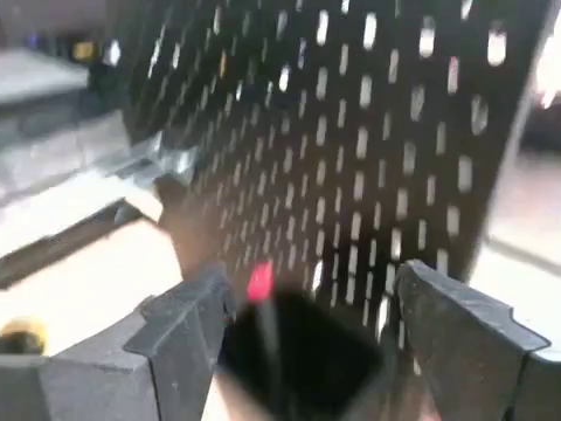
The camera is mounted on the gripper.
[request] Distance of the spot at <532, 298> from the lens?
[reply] 160.4 cm
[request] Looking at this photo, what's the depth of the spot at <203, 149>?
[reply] 29.7 cm
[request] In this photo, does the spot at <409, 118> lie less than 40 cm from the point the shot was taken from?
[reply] yes
